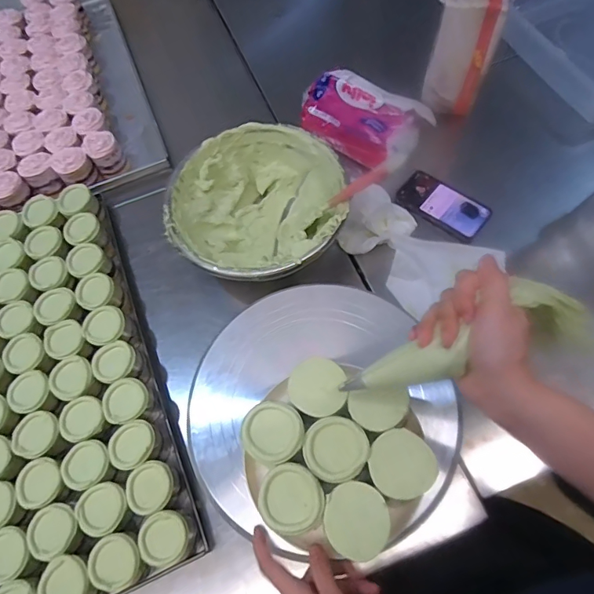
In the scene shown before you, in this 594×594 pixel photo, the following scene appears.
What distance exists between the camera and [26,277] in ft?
2.200

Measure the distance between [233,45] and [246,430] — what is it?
2.801 ft

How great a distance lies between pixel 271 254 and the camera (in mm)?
734

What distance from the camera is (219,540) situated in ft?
1.884

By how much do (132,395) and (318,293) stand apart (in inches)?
10.89

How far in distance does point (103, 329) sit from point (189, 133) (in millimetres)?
438

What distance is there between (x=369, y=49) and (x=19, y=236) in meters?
1.072

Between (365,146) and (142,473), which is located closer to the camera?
(142,473)

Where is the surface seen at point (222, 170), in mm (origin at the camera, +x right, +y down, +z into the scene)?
(-120, -203, 717)

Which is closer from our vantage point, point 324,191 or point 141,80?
point 324,191

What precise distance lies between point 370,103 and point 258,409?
550 mm

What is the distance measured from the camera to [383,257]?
0.699m

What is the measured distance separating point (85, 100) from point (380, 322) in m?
0.679

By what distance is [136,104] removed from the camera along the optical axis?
2.952ft

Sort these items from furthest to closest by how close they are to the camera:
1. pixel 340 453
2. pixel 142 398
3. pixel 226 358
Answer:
1. pixel 142 398
2. pixel 226 358
3. pixel 340 453

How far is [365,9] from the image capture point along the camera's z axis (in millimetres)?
1249

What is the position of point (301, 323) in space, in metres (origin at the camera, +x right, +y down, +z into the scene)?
(0.006, 0.032, 0.536)

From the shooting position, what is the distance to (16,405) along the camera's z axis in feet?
1.943

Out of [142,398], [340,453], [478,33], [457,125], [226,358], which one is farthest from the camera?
[457,125]

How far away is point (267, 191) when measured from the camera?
0.771 m

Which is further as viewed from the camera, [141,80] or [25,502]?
[141,80]

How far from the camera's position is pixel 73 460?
55.7 cm

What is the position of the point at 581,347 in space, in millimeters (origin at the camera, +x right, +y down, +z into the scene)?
(218, 39, 343)
